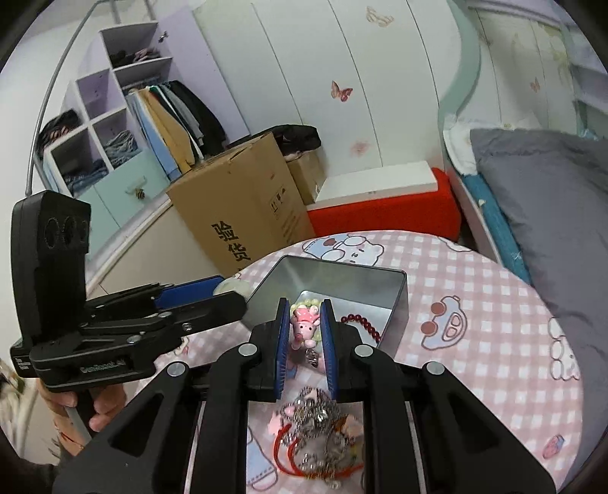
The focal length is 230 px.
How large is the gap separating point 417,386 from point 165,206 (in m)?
1.121

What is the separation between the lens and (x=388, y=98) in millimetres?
1000

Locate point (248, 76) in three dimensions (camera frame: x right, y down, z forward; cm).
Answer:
(-31.7, -100.2, 108.3)

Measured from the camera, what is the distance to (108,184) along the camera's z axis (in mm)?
732

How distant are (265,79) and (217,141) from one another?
0.467 m

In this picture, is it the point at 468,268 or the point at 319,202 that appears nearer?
the point at 468,268

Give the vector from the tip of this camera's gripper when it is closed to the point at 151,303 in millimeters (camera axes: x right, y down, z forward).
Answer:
(-117, 6, 20)

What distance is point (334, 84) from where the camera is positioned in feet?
3.376

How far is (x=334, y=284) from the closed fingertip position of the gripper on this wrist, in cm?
13.4

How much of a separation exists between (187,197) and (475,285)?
0.972 m

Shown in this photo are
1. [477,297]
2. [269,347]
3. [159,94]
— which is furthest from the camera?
[159,94]

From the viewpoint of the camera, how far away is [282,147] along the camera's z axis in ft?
3.478

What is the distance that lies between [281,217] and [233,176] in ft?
0.889

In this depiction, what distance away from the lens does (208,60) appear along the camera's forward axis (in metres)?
0.990

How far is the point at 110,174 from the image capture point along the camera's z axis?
2.419ft

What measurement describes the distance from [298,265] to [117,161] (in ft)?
3.586

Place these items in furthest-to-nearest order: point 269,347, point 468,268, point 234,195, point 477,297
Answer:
point 234,195 > point 468,268 > point 477,297 > point 269,347

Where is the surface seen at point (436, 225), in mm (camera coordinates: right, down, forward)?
(661, -107, 1026)

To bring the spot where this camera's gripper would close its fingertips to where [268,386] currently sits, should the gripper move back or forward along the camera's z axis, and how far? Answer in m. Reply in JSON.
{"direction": "back", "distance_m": 0.063}

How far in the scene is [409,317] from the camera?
22.0cm

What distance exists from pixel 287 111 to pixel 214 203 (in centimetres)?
74.9

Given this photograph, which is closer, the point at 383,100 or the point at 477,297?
the point at 477,297

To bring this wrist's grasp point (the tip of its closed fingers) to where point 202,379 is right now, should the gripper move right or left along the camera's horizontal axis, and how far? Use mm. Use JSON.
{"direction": "left", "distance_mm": 35}

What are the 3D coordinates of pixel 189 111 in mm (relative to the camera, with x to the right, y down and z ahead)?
(-630, -756, 1042)

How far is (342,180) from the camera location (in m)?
1.308

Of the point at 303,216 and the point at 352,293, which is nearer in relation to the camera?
the point at 352,293

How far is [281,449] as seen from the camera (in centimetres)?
15.6
